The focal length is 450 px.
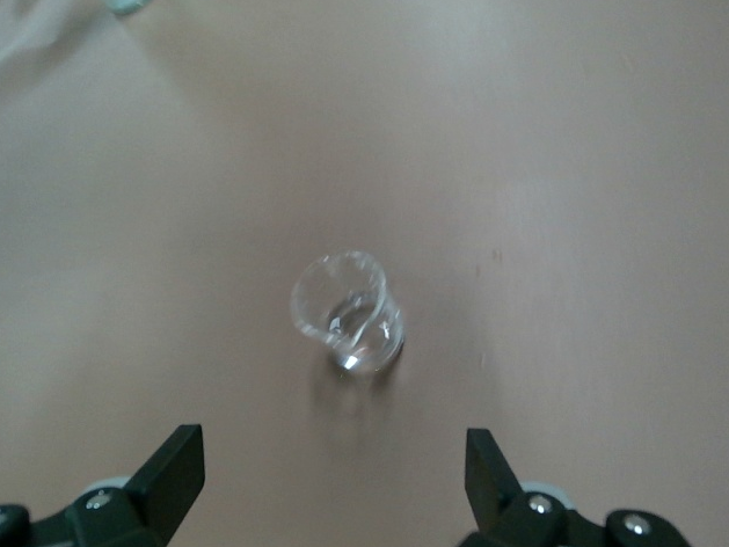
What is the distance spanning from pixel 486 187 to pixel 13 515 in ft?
0.902

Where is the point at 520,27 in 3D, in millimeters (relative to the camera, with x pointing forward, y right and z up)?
(361, 127, 200)

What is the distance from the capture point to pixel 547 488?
202 millimetres

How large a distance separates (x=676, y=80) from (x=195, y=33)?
0.472m

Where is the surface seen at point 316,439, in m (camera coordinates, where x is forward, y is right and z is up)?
(0.246, -0.026, -0.092)

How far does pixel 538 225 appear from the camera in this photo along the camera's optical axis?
272mm

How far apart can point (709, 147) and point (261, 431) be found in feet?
1.030

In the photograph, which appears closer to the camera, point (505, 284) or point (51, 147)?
point (505, 284)

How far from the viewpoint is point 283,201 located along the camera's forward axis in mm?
340

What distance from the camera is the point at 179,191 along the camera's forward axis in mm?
379

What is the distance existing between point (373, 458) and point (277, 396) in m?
0.069

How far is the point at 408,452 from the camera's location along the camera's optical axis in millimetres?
230

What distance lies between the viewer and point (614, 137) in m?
0.287

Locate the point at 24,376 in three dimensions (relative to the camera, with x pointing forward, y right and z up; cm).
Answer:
(32.8, -24.9, -7.5)

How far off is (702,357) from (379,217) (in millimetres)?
197

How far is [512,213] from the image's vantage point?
0.919 feet

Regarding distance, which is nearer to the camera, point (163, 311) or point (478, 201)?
point (478, 201)

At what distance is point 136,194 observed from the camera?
0.393 m

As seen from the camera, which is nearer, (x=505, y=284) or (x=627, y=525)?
(x=627, y=525)

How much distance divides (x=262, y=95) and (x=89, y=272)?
0.214 meters

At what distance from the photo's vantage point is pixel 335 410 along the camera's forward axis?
25.2 centimetres

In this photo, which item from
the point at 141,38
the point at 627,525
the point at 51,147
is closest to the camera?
the point at 627,525

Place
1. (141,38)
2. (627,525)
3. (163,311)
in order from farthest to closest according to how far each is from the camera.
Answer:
(141,38)
(163,311)
(627,525)
